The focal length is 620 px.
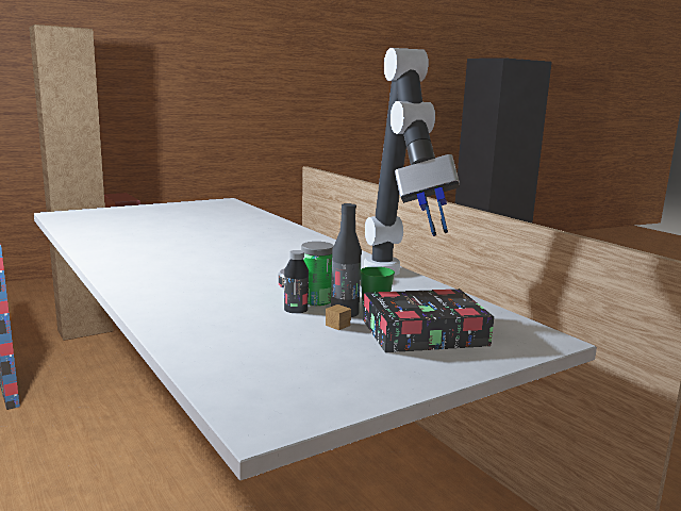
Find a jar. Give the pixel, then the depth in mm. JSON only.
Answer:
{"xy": [318, 272], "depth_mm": 1319}

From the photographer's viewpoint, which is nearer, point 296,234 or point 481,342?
point 481,342

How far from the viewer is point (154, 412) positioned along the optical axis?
7.357 feet

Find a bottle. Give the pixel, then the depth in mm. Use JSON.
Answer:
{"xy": [347, 263], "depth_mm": 1252}

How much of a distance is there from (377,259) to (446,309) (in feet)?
1.354

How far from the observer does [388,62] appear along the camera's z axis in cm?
139.1

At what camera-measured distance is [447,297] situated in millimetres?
1244

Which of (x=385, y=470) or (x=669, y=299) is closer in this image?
(x=669, y=299)

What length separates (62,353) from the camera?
8.799ft

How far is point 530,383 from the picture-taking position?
69.39 inches

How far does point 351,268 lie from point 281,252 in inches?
20.82

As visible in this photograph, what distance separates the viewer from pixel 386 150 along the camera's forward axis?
1.463m

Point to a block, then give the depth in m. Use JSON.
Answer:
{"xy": [337, 317], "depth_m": 1.212}

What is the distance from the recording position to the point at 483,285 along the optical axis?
73.60 inches

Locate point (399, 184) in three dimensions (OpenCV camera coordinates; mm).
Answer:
(126, -151, 1332)

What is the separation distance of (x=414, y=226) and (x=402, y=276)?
559 mm

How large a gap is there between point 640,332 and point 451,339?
59.3 centimetres

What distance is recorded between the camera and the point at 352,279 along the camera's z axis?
126.4 centimetres

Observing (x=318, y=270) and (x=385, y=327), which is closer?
(x=385, y=327)

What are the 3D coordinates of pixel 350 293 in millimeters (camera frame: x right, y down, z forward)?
(21, 77, 1271)
